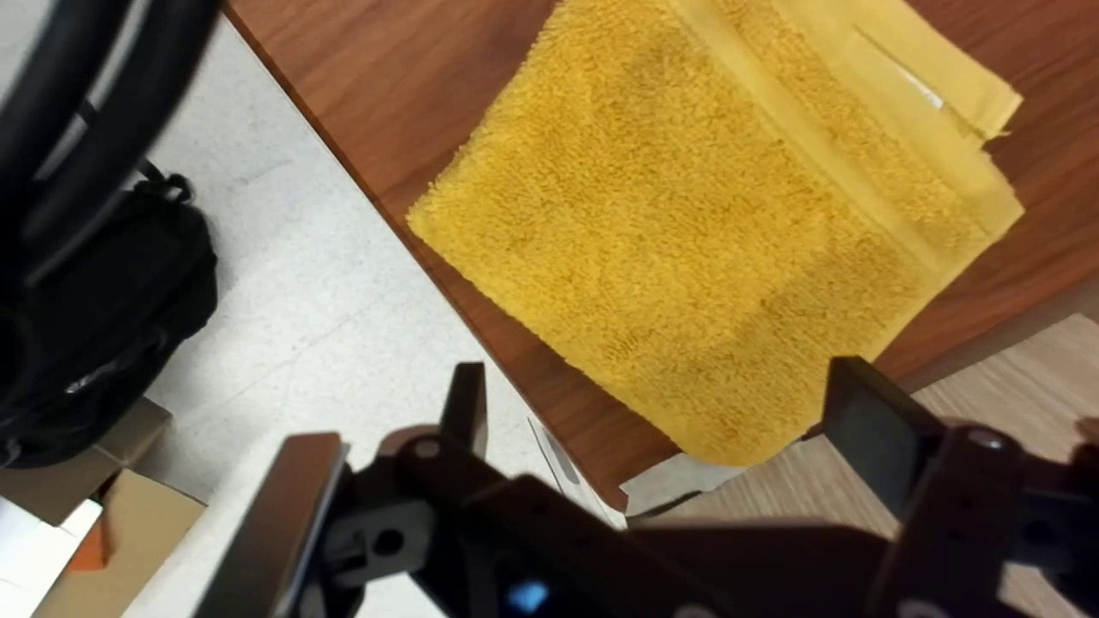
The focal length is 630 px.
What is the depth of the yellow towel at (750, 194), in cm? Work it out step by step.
Real size ≈ 17.5 cm
Opposite edges: (543, 32), (909, 319)
Apparent size = √((909 − 543)² + (319 − 32)²) = 465 px
Depth = focal length × real size / apparent size = 630 × 17.5 / 465 = 23.7 cm
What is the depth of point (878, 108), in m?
0.220
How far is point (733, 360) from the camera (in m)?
0.259
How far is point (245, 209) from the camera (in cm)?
101.4
